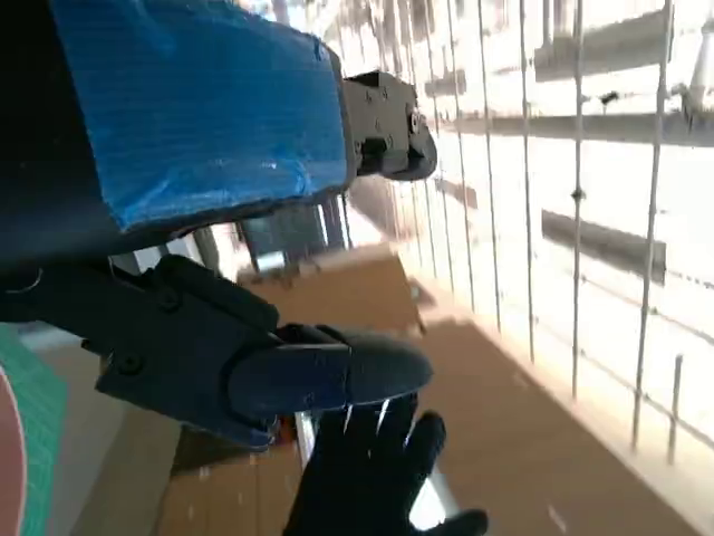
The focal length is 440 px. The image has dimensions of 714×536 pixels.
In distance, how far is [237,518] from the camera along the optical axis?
2148 millimetres

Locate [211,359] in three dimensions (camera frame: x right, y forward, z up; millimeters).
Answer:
(-28, 86, -17)

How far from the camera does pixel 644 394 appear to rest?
265.5 cm

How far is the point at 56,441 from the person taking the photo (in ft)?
1.50

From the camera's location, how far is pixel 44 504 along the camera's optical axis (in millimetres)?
417

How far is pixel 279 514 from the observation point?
7.048 ft

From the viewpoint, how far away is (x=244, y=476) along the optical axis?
2.37m

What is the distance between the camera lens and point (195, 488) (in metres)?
2.33

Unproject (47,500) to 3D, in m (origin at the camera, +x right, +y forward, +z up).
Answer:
(-0.301, 0.424, -0.225)

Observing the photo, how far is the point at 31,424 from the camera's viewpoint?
1.389 ft

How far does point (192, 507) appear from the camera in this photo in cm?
223.3
